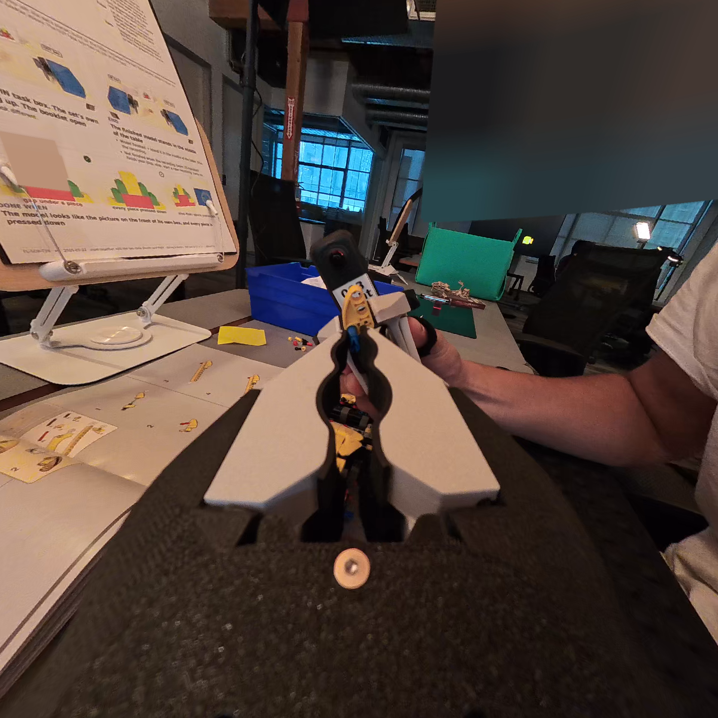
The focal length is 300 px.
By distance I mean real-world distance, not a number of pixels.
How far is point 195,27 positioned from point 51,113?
5.335 meters

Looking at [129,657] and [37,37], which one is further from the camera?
[37,37]

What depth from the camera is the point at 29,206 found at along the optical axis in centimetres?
27.4

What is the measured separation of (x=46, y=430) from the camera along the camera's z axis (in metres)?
0.261

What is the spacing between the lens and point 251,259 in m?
4.382

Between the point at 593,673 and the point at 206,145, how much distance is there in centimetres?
63.0

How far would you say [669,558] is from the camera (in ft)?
0.915

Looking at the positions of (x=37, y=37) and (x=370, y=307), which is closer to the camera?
(x=370, y=307)

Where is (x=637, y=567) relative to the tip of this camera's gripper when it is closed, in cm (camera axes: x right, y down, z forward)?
(21.5, 17.5, 7.9)

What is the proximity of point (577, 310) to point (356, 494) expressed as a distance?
1246 millimetres

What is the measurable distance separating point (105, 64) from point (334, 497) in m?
0.536

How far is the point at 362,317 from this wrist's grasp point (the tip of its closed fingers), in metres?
0.007

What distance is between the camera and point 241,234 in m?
0.775

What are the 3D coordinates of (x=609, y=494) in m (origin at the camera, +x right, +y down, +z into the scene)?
(0.252, 0.136, 0.303)

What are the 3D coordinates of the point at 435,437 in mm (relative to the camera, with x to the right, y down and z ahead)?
(20, 20, 78)

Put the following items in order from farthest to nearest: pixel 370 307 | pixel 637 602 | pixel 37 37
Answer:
pixel 37 37
pixel 637 602
pixel 370 307

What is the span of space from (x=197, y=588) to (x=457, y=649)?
4.0 centimetres

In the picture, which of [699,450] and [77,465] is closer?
[77,465]

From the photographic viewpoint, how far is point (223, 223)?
1.595 feet

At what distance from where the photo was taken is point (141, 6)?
1.319ft

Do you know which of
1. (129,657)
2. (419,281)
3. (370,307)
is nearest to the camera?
(129,657)

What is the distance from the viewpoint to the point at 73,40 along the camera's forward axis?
12.54 inches

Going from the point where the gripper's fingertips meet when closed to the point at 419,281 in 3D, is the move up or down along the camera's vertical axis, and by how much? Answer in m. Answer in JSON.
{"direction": "up", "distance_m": 0.364}

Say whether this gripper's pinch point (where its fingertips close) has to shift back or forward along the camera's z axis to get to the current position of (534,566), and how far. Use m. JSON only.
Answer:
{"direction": "back", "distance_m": 0.099}

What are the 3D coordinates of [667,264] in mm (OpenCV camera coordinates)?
(4851, -1484, 4733)

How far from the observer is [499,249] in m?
1.311

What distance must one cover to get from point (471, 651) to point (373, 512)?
233 millimetres
